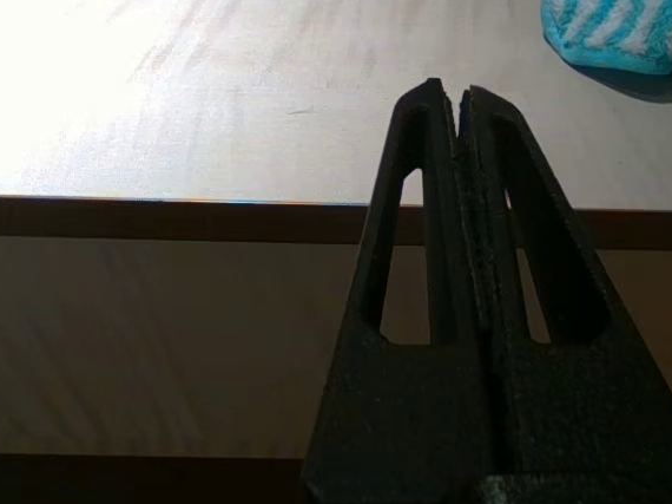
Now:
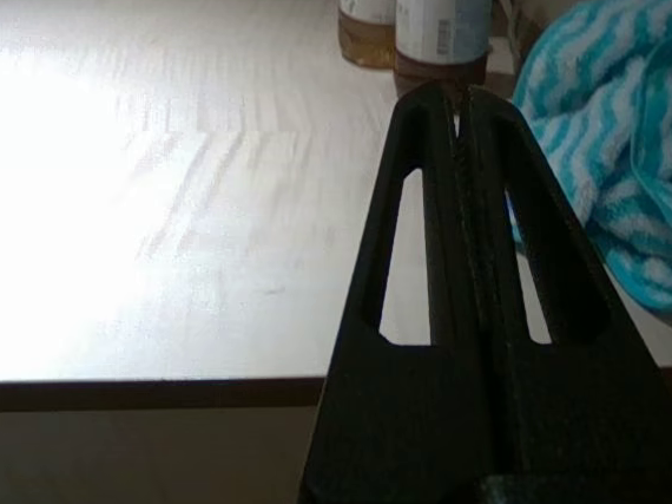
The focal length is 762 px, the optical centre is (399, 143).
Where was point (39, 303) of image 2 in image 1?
[17, 114]
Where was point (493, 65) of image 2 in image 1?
out of view
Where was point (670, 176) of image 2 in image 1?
out of view
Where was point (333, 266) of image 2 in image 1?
[373, 89]
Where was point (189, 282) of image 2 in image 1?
[198, 99]
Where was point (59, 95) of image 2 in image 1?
out of view
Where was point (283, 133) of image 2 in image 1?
out of view
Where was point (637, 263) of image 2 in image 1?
out of view
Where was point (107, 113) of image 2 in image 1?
out of view
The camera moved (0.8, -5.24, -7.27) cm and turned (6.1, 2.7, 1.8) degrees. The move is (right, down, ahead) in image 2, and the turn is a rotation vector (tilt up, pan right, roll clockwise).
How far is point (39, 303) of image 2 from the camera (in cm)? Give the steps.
Match in image 1: (17, 114)
Lens distortion: small
Without the rotation = (17, 114) rotated by (-6.1, -2.7, -1.8) degrees = (-30, 208)
Disparity in y = 208 - 303 = -95 px
Pixels from centre = 208 - 143 = 65 px
Depth = (focal length · move down - pixels from centre · move ahead) / disparity = (762 · (-5.24) - 65 · (-7.27)) / (-95) = (-3992.88 - (-472.55)) / (-95) = -3520.33 / (-95) = 37.1 cm
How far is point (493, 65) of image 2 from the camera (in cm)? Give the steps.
Match in image 1: out of view, so can't triangulate
Estimated depth ≈ 60.0 cm
